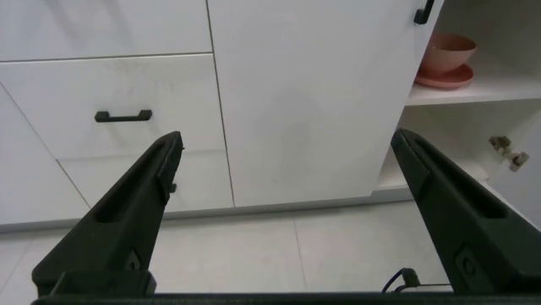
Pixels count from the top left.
Query: Estimate the true distance between pixel <94, 19> and pixel <414, 172>.
Result: Roughly 49.8 centimeters.
Query: Estimate the true distance between pixel <444, 252> and pixel <330, 46>.
Result: Roughly 44.0 centimeters.
Query: Estimate the true distance between pixel <389, 16> and pixel <267, 74>.
Result: Roughly 22.0 centimeters.
Query: Compute the depth of pixel <267, 74> in camera coordinates.
Result: Roughly 49.5 centimeters.
Query: Please tell me the depth of pixel <444, 252> as seen from the camera.
Result: Roughly 9.5 centimeters.
Query: What's farther from the viewpoint: pixel <94, 19> or pixel <477, 197>?
Result: Pixel <94, 19>.
